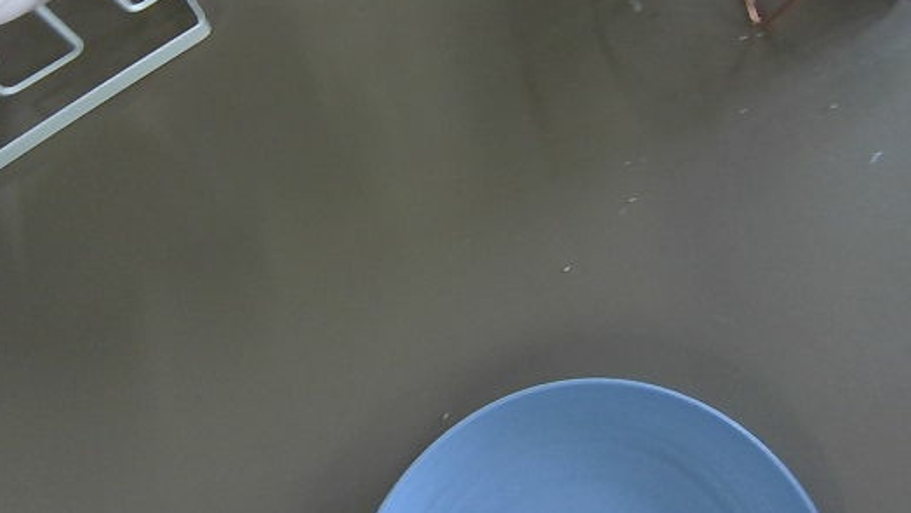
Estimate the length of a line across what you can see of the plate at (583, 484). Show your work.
True span ~ 18.3 cm
Opposite edges: (395, 486), (798, 486)
Apparent span = 798 - 395 = 403 px
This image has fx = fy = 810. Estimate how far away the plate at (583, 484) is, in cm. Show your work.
Depth = focal length * true span / apparent span = 810 * 18.3 / 403 = 36.8 cm
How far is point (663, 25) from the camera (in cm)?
43.7
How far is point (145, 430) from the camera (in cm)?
37.8
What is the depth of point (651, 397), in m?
0.37
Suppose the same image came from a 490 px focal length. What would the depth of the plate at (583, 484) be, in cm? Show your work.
Depth = focal length * true span / apparent span = 490 * 18.3 / 403 = 22.3 cm
